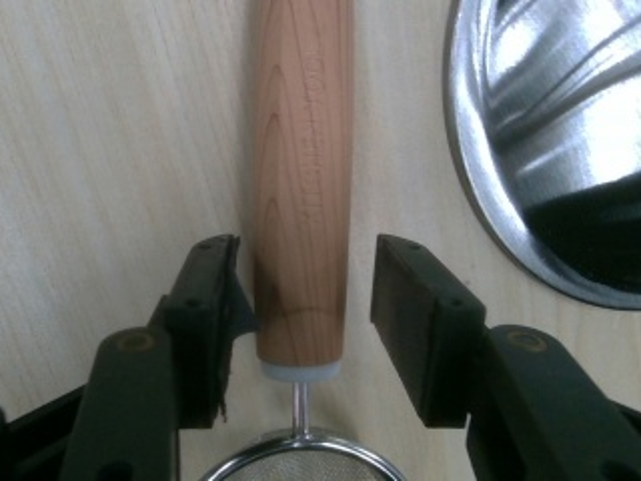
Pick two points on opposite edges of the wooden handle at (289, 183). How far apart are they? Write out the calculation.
Real size ≈ 2.3 cm
Endpoints: (257, 183), (349, 183)
Apparent size = 349 − 257 = 92 px
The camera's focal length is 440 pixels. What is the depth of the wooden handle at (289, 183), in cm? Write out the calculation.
Depth = focal length × real size ÷ apparent size = 440 × 2.3 ÷ 92 = 11.0 cm
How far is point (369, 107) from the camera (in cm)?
12.1
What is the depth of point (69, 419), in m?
0.064
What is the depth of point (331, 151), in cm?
10.4
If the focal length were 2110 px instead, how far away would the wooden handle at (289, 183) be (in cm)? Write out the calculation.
Depth = focal length × real size ÷ apparent size = 2110 × 2.3 ÷ 92 = 52.8 cm
